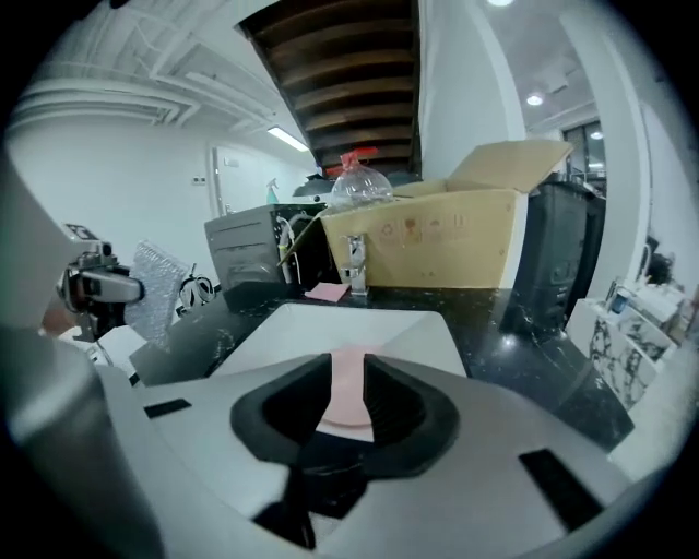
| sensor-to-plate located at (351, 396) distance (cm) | 20.4 |
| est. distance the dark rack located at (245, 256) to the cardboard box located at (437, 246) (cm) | 81.5 |
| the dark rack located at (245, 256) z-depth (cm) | 72.6 |
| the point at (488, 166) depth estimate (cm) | 44.8 |
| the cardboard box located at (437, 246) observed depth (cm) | 40.8 |
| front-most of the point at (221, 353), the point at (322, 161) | point at (221, 353) |
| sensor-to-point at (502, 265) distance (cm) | 38.5 |
